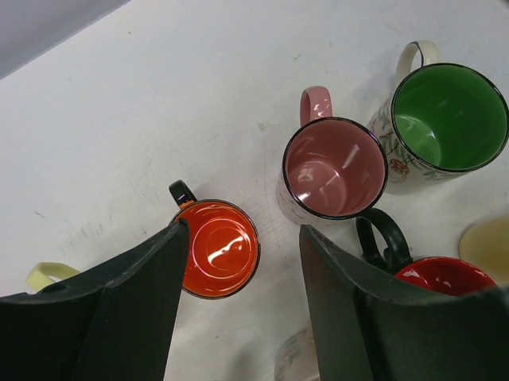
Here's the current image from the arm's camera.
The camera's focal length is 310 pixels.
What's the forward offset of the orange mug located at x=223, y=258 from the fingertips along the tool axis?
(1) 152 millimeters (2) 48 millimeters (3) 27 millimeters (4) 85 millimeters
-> (4)
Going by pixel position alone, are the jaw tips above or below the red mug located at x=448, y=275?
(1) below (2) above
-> (2)
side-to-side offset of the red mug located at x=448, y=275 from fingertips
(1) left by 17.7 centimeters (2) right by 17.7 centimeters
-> (2)
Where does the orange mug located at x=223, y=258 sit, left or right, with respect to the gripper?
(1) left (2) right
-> (1)
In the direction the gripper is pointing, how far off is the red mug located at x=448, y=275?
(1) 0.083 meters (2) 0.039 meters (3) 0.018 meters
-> (2)
